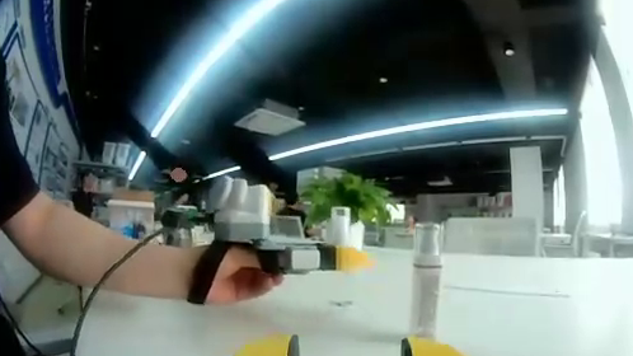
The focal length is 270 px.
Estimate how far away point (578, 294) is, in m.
0.350
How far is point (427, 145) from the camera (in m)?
4.800
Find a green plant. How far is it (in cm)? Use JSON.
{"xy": [353, 192], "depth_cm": 96.6}
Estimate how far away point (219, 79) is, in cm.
294.5
